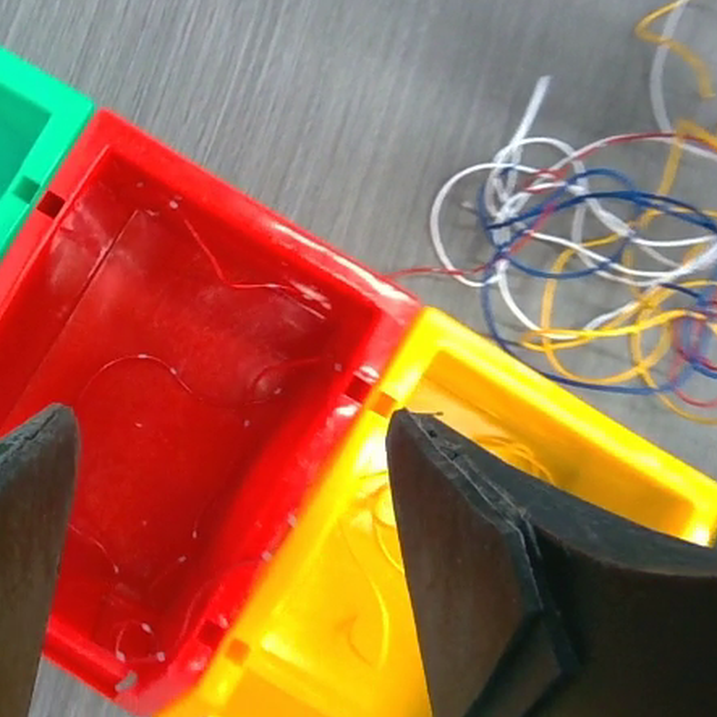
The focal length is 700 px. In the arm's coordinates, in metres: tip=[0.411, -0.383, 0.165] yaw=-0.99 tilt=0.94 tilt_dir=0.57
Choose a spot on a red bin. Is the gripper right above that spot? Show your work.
Red bin: at (172, 313)
Going straight down, the gripper lands at: (240, 402)
Gap right in the image: about -0.029 m
Gap up in the image: about 0.038 m
Image right, in the arm's axes = (cos(yaw), sin(yaw)) = (cos(-0.99), sin(-0.99)) = (0.549, -0.836)
Image up, in the arm's axes = (-sin(yaw), cos(yaw)) = (0.836, 0.549)
Move = gap right * image right + gap up * image up = -0.029 * (0.549, -0.836) + 0.038 * (0.836, 0.549) = (0.016, 0.045) m
Target = tip + move = (0.411, -0.383) + (0.016, 0.045) = (0.427, -0.338) m
Distance to move = sqrt(0.016^2 + 0.045^2) = 0.048 m
Lined up (within 0.02 m)? 0.048 >= 0.02, so no
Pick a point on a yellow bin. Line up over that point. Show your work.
Yellow bin: at (314, 661)
Going straight down, the gripper lands at: (240, 402)
Gap right in the image: about 0.030 m
Gap up in the image: about -0.109 m
Image right, in the arm's axes = (cos(yaw), sin(yaw)) = (cos(-0.99), sin(-0.99)) = (0.549, -0.836)
Image up, in the arm's axes = (-sin(yaw), cos(yaw)) = (0.836, 0.549)
Move = gap right * image right + gap up * image up = 0.030 * (0.549, -0.836) + (-0.109) * (0.836, 0.549) = (-0.075, -0.085) m
Target = tip + move = (0.411, -0.383) + (-0.075, -0.085) = (0.336, -0.468) m
Distance to move = sqrt((-0.075)^2 + (-0.085)^2) = 0.113 m
Lined up to begin with (within 0.02 m)? 0.113 >= 0.02, so no
